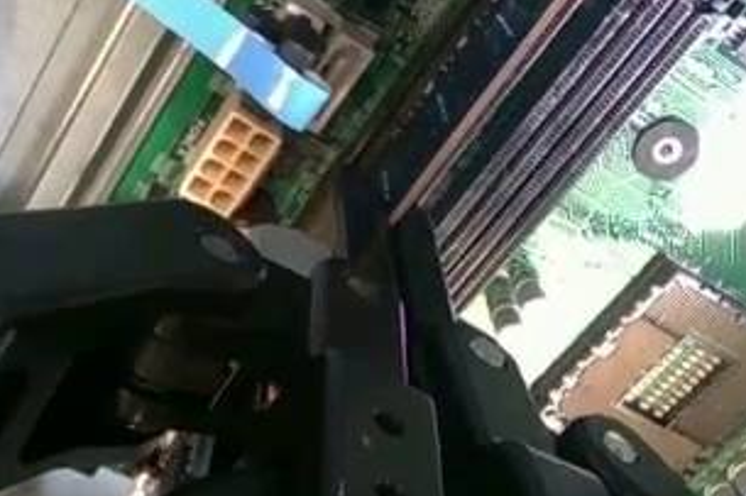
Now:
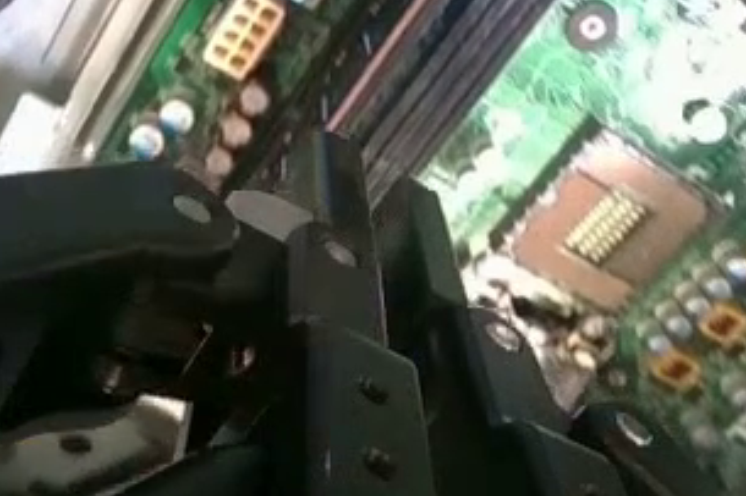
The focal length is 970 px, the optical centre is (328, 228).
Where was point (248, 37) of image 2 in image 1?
[235, 169]
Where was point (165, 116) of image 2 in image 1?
hidden
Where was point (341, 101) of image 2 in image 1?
hidden
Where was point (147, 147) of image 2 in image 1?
hidden
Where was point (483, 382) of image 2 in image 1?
on the gripper
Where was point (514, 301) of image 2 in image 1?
hidden
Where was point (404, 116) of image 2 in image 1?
hidden
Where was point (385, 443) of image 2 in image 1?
on the gripper
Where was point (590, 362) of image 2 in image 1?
out of view
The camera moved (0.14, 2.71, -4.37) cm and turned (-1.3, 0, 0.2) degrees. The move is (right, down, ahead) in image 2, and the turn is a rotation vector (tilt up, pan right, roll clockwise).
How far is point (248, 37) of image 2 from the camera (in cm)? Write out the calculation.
In image 1: (235, 169)
Lens distortion: small
With the camera's turn undone = (235, 169) rotated by (1.3, 0, -0.2) degrees = (235, 147)
Parallax in y = 147 - 37 = 110 px
Pixels from centre = 147 - 228 = -81 px
Depth = (focal length · move down - pixels from centre · move ahead) / parallax = (970 · 2.71 - (-81) · (-4.37)) / 110 = (2628.7 - 353.97) / 110 = 2274.73 / 110 = 20.7 cm
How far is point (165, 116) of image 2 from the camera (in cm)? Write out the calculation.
In image 1: hidden, so can't triangulate
Depth by eye ≈ 21.7 cm
